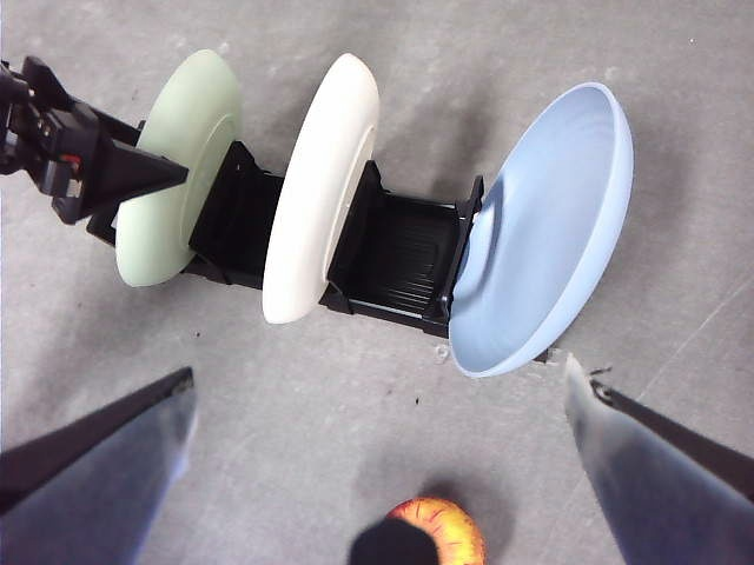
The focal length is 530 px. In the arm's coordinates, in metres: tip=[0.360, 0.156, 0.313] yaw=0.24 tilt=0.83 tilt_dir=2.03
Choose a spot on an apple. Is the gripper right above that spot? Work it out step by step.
Apple: at (435, 532)
Going straight down, the gripper lands at: (471, 480)
Offset right in the picture: about -0.021 m
Offset up in the picture: about -0.034 m
Picture right, in the arm's axes = (cos(yaw), sin(yaw)) = (cos(0.24), sin(0.24)) = (0.971, 0.238)
Picture up, in the arm's axes = (-sin(yaw), cos(yaw)) = (-0.238, 0.971)
Move = offset right * picture right + offset up * picture up = -0.021 * (0.971, 0.238) + (-0.034) * (-0.238, 0.971) = (-0.012, -0.038) m
Goal = tip + move = (0.360, 0.156) + (-0.012, -0.038) = (0.348, 0.118) m
Length of the move = sqrt((-0.012)^2 + (-0.038)^2) = 0.040 m
Lined up (within 0.02 m)? 0.040 >= 0.02, so no
